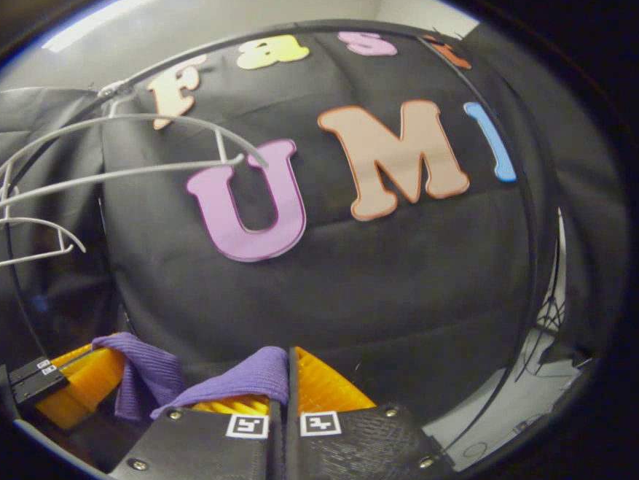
1. Depth reading at the point at (266, 276)? Answer in a sentence.
The range from the camera to the point at (266, 276) is 538 mm.
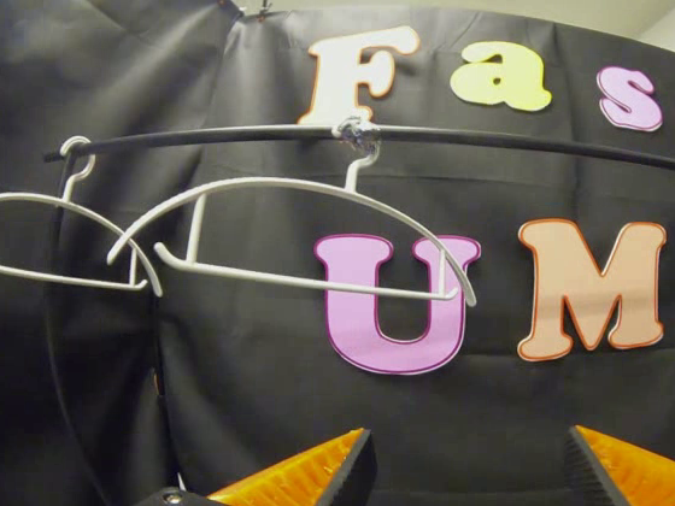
2. Depth reading at the point at (432, 253)? Answer in a sentence.
The range from the camera to the point at (432, 253) is 682 mm.
